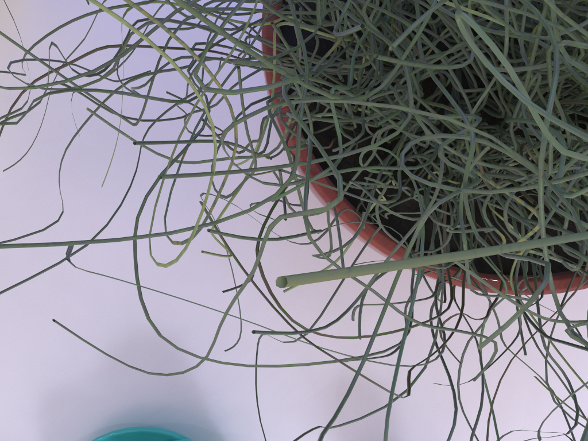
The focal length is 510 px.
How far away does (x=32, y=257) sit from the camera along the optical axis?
0.33 m

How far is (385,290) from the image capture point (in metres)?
0.33

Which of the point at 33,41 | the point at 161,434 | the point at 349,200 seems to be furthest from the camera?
the point at 33,41

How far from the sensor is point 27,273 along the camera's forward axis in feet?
1.09

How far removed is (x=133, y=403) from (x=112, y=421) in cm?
2

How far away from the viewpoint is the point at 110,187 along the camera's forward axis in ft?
1.09

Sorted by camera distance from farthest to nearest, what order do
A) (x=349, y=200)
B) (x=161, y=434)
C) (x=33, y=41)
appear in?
(x=33, y=41), (x=161, y=434), (x=349, y=200)

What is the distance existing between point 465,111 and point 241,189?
6.2 inches

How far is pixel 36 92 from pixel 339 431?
0.30 meters

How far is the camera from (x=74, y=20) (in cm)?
19

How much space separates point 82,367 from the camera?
0.33 m

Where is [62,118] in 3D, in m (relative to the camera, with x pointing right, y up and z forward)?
(-0.15, 0.07, 0.33)

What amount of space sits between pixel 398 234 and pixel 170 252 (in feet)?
0.53

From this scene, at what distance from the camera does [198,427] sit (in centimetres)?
33

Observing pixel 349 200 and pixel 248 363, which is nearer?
pixel 349 200

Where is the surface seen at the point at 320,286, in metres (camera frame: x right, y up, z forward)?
(0.02, -0.04, 0.33)

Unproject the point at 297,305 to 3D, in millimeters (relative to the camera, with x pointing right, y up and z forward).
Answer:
(2, -55, 331)

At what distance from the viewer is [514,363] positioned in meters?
0.33

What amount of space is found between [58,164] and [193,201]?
9 cm

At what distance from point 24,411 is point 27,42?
240 mm

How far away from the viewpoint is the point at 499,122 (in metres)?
0.22

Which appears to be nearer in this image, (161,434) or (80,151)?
(161,434)

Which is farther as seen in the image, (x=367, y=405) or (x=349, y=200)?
(x=367, y=405)
